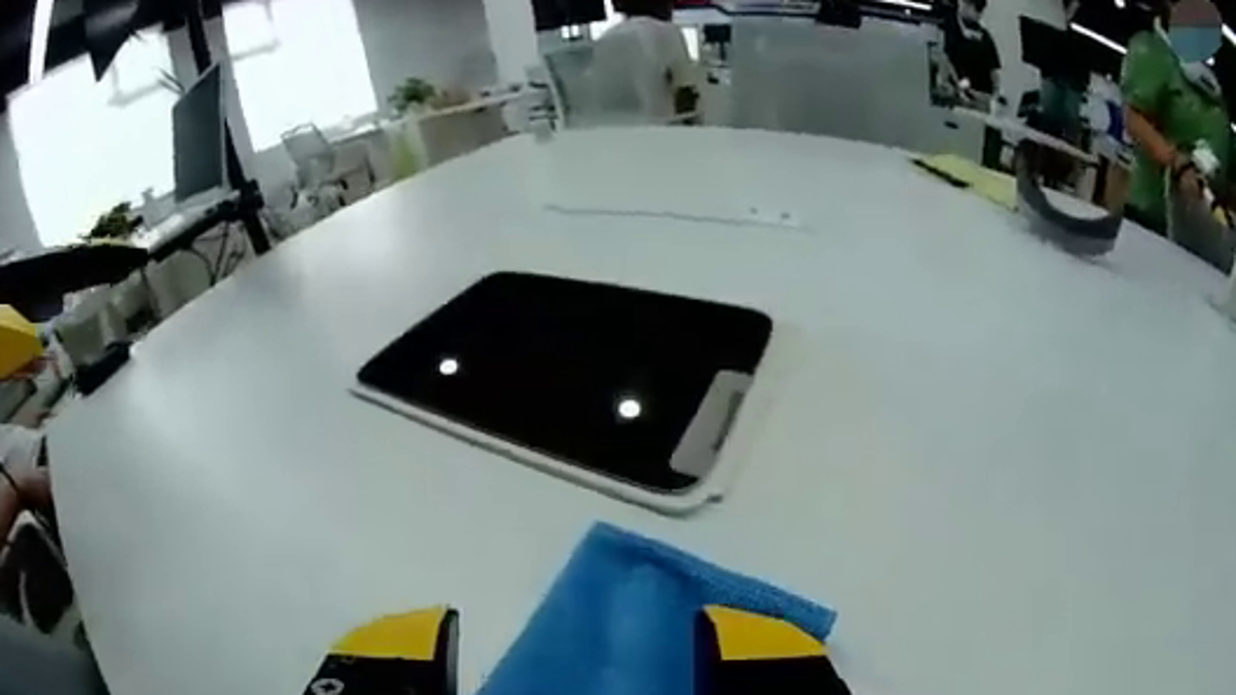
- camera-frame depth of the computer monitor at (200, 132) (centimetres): 61.7
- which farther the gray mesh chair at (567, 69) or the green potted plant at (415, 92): green potted plant
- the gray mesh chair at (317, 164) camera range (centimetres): 333.3
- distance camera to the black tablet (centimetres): 24.8
